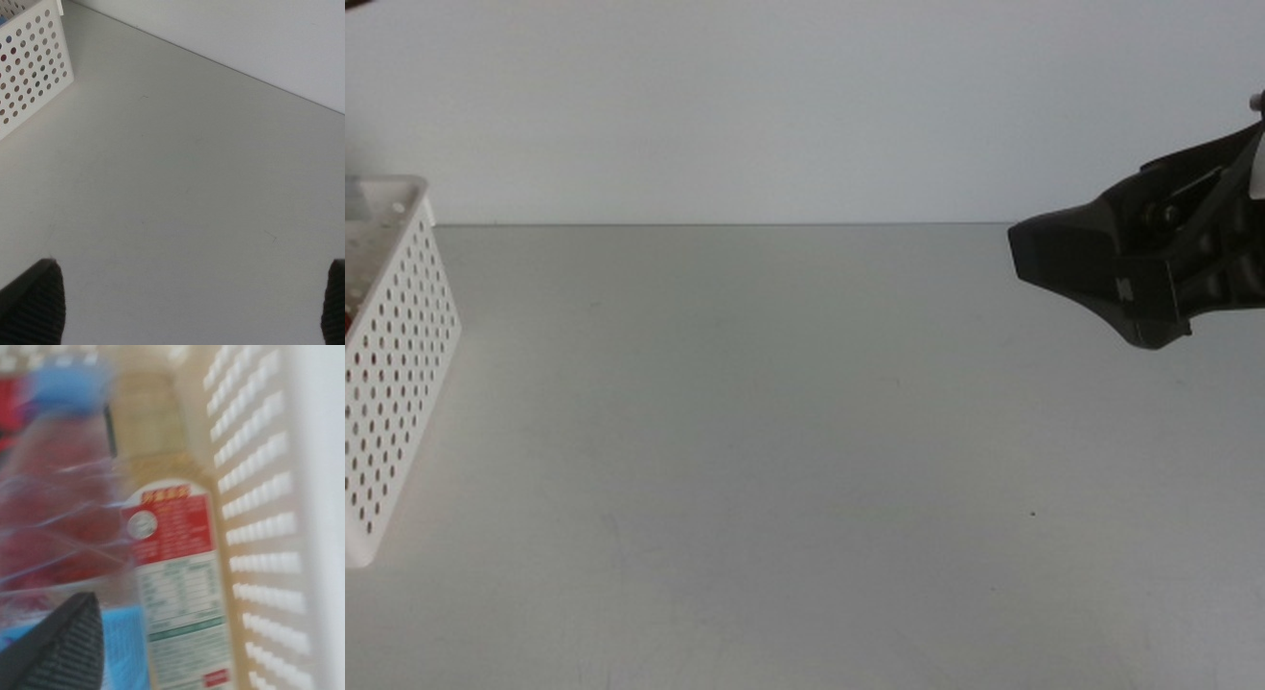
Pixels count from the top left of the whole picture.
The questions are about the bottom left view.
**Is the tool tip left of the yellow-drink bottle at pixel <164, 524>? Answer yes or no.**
No.

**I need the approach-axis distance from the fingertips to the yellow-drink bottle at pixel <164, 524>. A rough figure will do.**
That'd be 11 cm.

